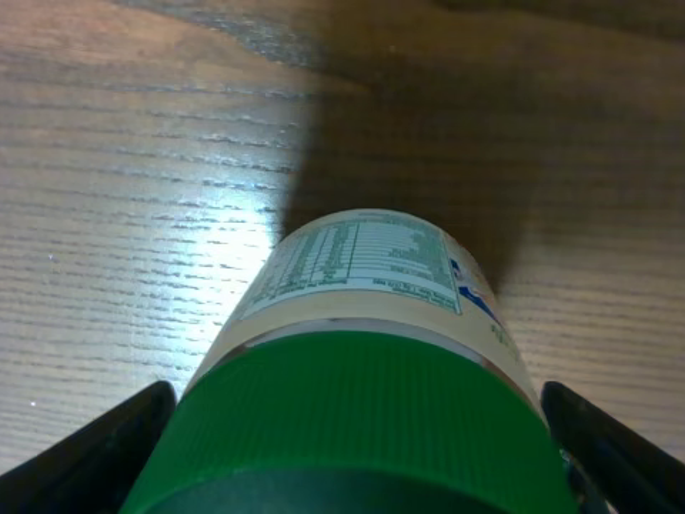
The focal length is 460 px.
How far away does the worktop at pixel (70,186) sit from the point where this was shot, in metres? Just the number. 0.129
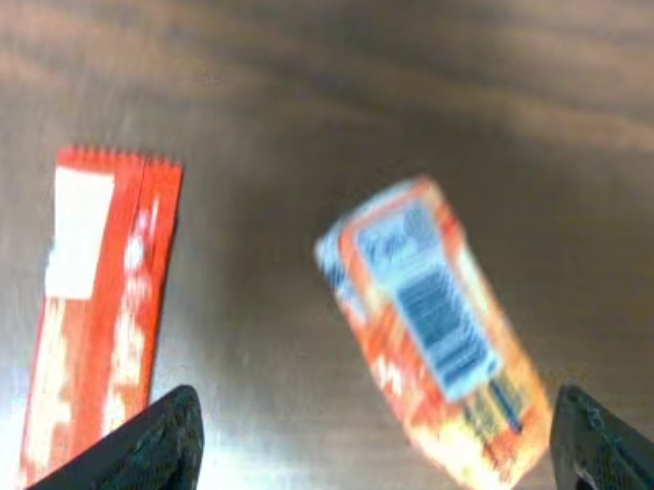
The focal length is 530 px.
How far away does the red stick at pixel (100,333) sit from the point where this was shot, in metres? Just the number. 0.157
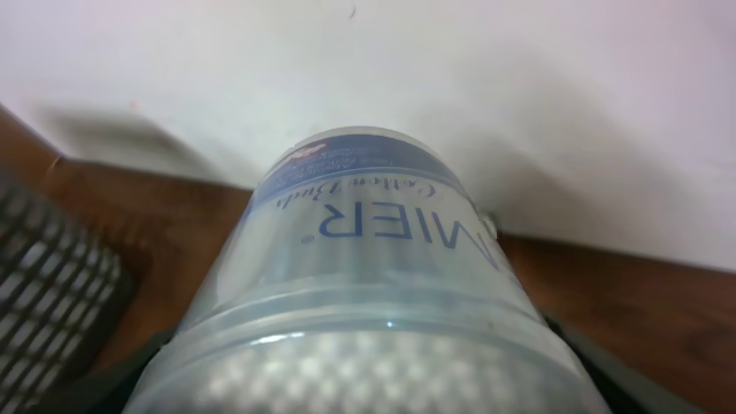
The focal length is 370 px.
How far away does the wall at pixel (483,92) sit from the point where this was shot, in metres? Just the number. 0.307
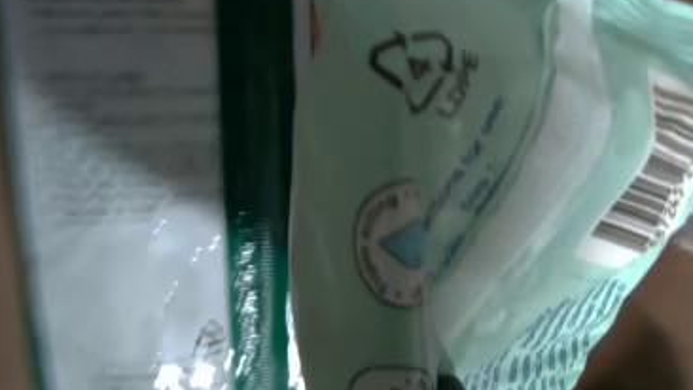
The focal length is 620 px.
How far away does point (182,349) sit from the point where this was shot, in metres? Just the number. 0.172
